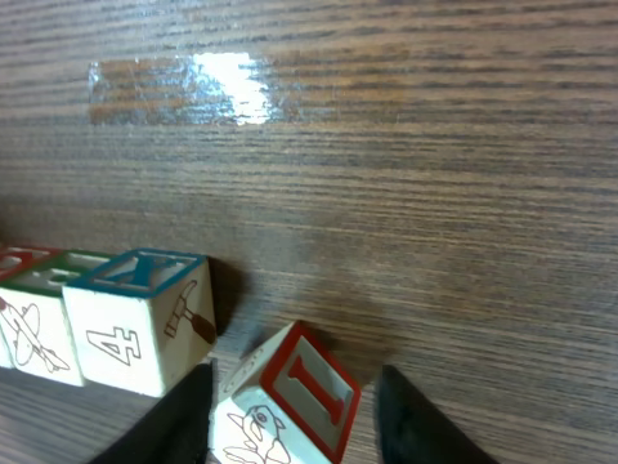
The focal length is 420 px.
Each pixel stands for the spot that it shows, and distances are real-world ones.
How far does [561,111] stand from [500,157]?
0.014 meters

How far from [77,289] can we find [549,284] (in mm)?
116

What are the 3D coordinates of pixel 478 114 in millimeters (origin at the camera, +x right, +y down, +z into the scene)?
(36, -25, 90)

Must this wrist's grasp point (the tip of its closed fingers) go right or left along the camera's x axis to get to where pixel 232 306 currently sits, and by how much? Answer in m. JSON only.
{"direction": "left", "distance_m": 0.021}

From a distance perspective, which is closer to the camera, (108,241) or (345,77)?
(345,77)

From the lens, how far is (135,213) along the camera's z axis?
0.423ft

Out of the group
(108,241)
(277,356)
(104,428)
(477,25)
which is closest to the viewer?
(477,25)

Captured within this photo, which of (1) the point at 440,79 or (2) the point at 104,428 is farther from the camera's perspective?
(2) the point at 104,428

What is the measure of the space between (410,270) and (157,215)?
76mm

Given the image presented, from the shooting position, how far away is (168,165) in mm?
119

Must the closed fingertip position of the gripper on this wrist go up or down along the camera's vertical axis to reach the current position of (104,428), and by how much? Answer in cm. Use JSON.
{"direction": "down", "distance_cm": 4.9}

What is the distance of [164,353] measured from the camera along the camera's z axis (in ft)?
0.353

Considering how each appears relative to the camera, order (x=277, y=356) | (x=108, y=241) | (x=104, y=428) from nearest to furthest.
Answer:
(x=277, y=356) < (x=108, y=241) < (x=104, y=428)

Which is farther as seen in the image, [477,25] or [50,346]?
[50,346]

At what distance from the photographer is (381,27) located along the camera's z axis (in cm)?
9.1

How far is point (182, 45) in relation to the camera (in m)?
0.106

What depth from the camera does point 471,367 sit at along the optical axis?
0.111 metres

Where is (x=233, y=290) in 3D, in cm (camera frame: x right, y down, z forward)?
(-2.3, 1.8, 12.7)

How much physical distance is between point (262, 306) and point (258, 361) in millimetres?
18

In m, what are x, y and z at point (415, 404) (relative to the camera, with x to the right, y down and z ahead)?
(0.018, 0.030, 0.073)

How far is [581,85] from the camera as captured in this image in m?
0.083

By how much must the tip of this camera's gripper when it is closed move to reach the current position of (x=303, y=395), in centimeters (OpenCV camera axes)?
(0.2, 0.6, 0.9)

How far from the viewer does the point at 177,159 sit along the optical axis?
118mm

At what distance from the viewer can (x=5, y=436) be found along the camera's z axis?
0.674 feet

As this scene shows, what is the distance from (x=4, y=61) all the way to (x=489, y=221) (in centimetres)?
14.8

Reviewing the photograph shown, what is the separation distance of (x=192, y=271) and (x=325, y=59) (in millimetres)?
66

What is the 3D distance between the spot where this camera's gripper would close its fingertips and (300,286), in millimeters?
31
